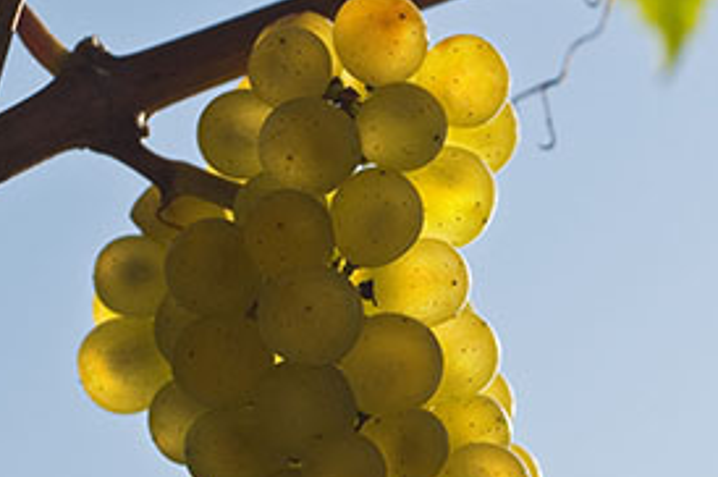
Edge to edge, the translucent grape @ 310,315 spans 1.5 centimetres.
From where the picture was taken, the green grape @ 465,79 is about 38.6 centimetres away.
The z-distance from the camera to the translucent grape @ 310,315 is 35.7 centimetres.
The physical width of the single grape @ 121,365 comes out to 1.4 centimetres.
